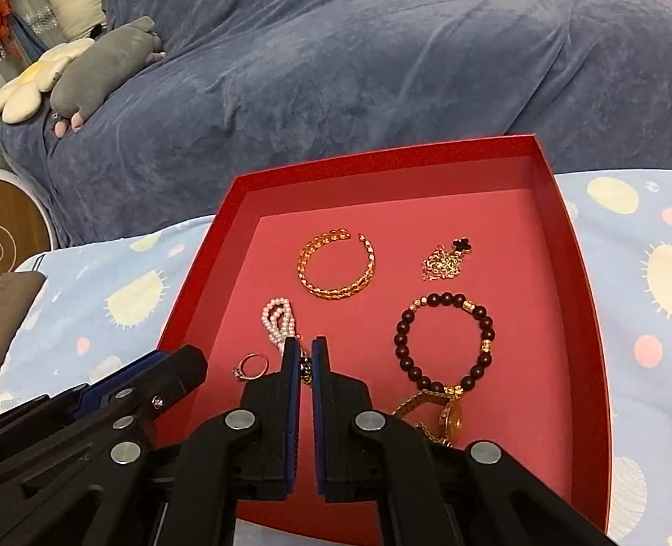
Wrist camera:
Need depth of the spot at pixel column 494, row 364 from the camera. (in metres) 0.191 metres.
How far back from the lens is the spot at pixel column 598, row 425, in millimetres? 118 millimetres.
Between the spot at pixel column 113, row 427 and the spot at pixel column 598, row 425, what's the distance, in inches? 7.0 inches.
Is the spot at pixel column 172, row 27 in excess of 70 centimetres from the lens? Yes.
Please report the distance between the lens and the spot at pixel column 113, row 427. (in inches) 3.3 inches.
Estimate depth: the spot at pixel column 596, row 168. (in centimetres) 57.5 centimetres.
